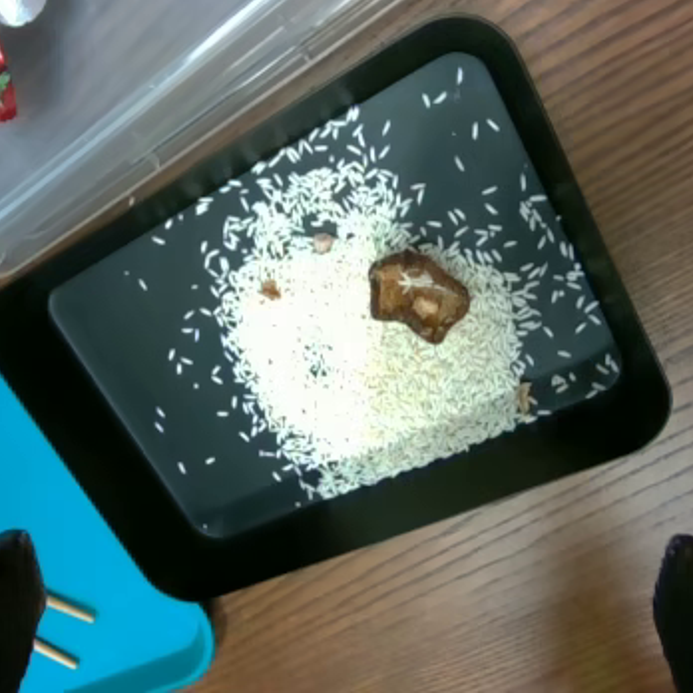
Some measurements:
What is the forward (approach-axis) distance from the jaw tips to the black tray at pixel column 198, row 564? Reply in plain English.
Close to 0.199m.
State the lateral offset of the black tray at pixel column 198, row 564 with respect to the gripper tips. Reply in plain English.
0.082m to the left, roughly.
